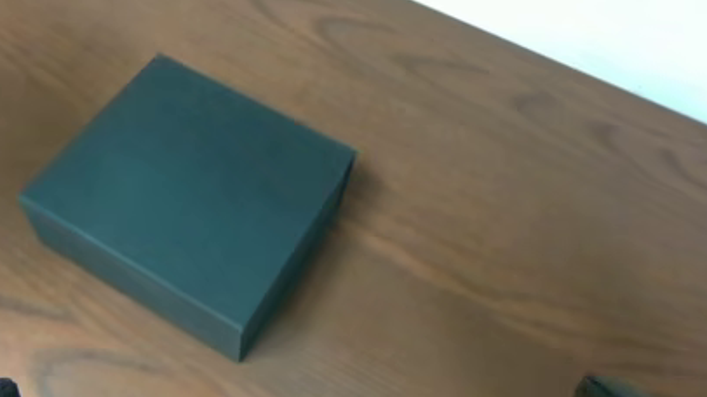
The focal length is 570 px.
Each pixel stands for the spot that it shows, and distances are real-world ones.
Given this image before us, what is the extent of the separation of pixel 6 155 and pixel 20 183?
37 mm

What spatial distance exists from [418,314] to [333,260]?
3.47 inches

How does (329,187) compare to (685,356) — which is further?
(685,356)

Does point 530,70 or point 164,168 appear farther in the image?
point 530,70

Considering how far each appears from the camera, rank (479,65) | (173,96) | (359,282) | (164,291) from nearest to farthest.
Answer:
(164,291) → (173,96) → (359,282) → (479,65)

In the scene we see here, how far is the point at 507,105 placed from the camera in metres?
0.652

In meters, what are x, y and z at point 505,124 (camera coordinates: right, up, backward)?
(0.162, 0.080, -0.637)

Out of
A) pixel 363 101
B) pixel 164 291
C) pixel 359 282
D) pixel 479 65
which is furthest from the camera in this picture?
pixel 479 65

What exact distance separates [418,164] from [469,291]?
14.1 cm

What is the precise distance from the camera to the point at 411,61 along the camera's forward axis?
66.6 cm

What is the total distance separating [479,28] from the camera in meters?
0.715

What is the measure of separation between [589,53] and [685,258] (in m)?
0.258

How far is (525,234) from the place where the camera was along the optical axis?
56.4 centimetres

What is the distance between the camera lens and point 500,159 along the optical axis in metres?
0.608

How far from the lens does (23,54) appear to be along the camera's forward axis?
0.574 m

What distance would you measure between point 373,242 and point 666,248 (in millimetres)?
290

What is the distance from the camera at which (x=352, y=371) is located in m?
0.461

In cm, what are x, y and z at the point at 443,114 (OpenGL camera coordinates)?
(9.4, 9.1, -63.0)

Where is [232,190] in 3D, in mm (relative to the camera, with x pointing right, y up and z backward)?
(-95, 6, -431)

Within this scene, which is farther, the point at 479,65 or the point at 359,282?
the point at 479,65

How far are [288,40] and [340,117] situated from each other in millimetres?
124

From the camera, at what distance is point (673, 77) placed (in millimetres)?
677

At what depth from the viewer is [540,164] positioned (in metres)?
0.615
